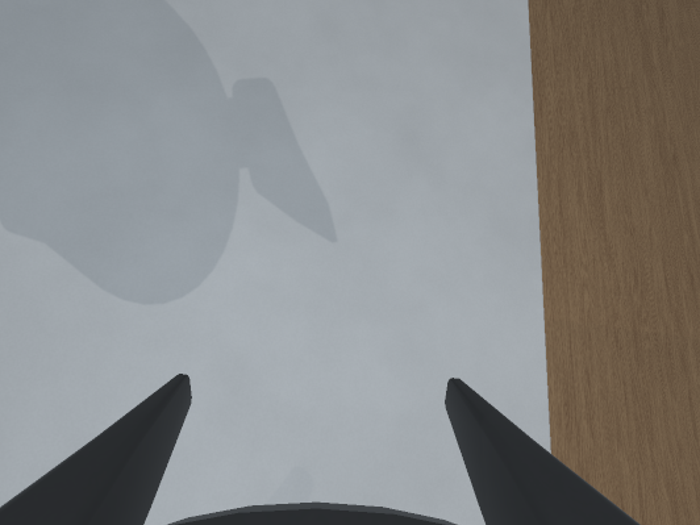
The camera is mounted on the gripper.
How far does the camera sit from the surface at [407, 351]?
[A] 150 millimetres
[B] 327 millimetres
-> A
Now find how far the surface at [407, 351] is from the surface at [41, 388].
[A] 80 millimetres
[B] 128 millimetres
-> B
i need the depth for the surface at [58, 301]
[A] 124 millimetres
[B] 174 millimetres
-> A
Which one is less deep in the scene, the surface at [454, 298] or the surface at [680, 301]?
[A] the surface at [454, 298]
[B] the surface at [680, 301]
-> A
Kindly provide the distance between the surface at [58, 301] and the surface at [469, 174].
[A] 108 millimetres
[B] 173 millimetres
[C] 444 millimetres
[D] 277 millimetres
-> B
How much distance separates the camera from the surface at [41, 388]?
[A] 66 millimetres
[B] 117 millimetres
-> B
